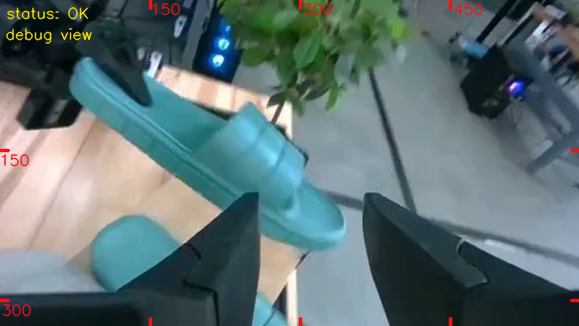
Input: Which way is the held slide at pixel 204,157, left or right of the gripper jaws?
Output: left
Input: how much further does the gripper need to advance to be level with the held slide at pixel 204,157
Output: approximately 17.3 centimetres
